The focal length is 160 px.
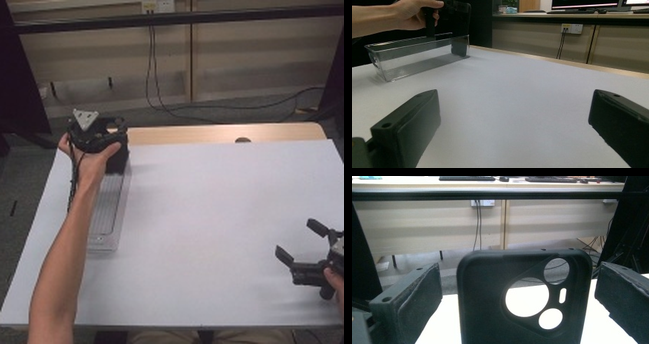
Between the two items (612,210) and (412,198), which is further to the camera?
(612,210)

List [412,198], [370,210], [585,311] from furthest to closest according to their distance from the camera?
1. [370,210]
2. [412,198]
3. [585,311]

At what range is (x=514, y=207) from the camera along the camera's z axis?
129.3 centimetres

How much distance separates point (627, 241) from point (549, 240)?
60.2cm

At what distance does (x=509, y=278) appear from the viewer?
91 millimetres

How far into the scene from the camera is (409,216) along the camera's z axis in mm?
1129

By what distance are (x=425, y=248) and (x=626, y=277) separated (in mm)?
1374

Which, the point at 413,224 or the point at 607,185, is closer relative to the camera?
the point at 413,224

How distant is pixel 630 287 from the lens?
2.35 inches

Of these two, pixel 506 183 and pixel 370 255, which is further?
pixel 506 183

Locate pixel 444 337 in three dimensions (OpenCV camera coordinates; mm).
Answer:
(-75, 105, 220)

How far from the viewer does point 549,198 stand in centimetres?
89.1

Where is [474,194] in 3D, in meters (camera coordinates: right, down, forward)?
(-0.129, -0.326, 0.810)

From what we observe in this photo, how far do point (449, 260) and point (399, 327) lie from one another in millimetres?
1737

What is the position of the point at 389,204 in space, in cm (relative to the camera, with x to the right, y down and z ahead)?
(-73.2, -36.5, 106.5)

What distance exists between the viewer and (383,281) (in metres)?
1.427

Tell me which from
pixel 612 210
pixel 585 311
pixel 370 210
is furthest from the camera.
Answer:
pixel 612 210

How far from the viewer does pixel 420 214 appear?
1.136 metres

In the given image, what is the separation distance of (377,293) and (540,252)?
3.985ft

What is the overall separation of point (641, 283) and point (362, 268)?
1176 mm

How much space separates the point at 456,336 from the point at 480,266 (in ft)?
0.577

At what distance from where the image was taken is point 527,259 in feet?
0.291

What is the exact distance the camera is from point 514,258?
87 millimetres
